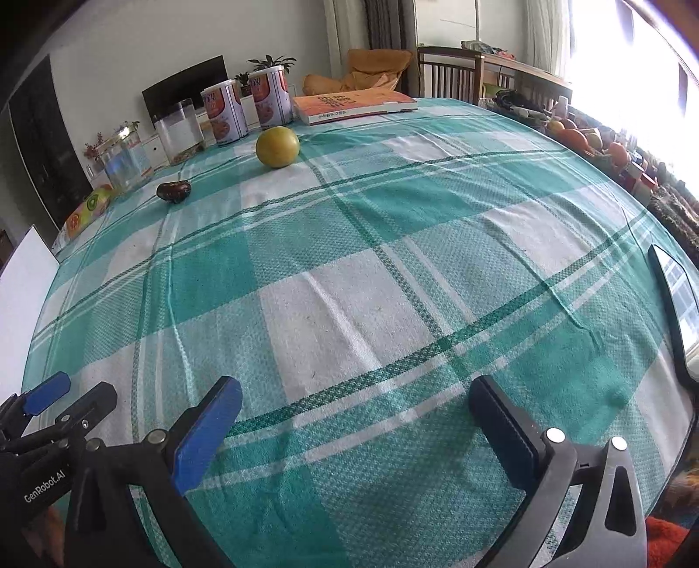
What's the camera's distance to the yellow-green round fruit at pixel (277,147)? about 24.5 centimeters
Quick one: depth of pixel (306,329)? about 13.6 centimeters
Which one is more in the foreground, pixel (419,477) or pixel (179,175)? pixel (419,477)
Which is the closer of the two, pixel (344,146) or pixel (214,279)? pixel (214,279)
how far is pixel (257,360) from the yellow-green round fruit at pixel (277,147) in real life about 22.9 centimeters
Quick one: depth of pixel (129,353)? about 13.4 centimeters
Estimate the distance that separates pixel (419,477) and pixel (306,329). about 8.9 centimeters
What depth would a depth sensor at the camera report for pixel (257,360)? about 12.7 centimeters
